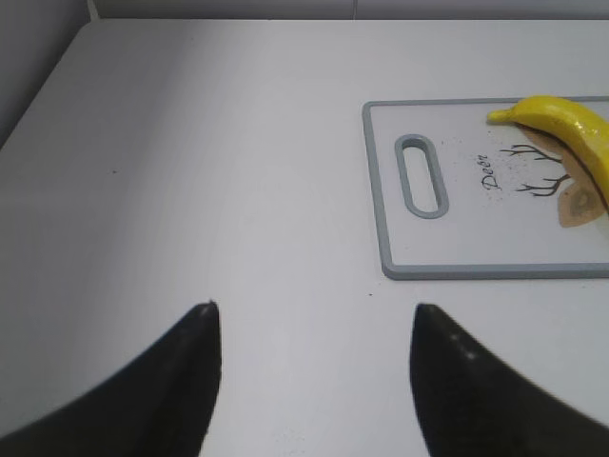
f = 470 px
* **the banana at column 561, row 118 left/right of gripper:** Right.
* **fingertips to the banana at column 561, row 118 along approach axis:** 14 inches.
